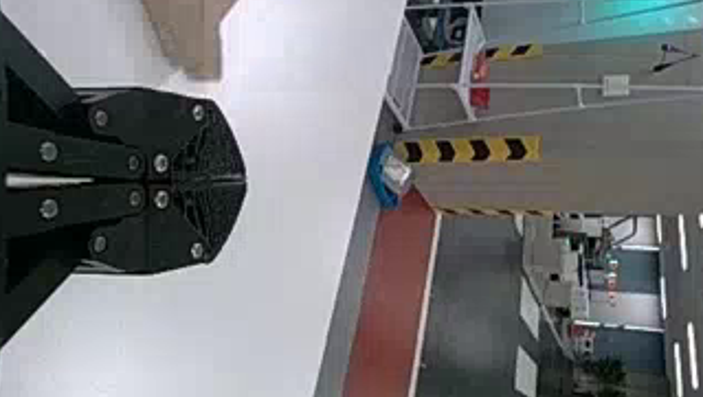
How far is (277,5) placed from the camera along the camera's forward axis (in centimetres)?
50.0

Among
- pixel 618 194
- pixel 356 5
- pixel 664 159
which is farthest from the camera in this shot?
pixel 618 194

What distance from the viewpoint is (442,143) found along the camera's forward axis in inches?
100.34

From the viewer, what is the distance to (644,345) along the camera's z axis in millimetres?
12521

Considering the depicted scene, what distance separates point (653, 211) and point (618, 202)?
0.22 metres

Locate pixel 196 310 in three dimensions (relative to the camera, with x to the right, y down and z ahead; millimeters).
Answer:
(-126, 92, 412)

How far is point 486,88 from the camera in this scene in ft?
7.67

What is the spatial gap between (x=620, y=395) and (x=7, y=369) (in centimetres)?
1528.5

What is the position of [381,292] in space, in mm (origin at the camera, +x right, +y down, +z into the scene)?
(165, 503, 2576)

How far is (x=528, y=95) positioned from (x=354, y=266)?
1276 mm

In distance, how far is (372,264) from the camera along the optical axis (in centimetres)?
246.7

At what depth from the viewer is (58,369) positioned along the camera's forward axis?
319 millimetres

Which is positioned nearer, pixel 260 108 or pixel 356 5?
pixel 260 108

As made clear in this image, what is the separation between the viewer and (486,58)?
266.2 cm

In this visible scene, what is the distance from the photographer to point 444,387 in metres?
3.53

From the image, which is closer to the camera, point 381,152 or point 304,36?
point 304,36

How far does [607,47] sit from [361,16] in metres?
2.22

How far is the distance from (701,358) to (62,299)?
1025.4 centimetres

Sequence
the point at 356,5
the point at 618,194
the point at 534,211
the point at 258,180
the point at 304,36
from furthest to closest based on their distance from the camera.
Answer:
the point at 534,211
the point at 618,194
the point at 356,5
the point at 304,36
the point at 258,180

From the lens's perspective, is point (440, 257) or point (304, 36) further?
point (440, 257)

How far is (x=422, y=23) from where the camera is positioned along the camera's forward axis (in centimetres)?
298.6

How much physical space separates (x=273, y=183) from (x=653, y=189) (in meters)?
2.51

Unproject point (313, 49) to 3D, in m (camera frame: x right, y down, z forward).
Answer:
(-0.044, -0.174, 0.556)
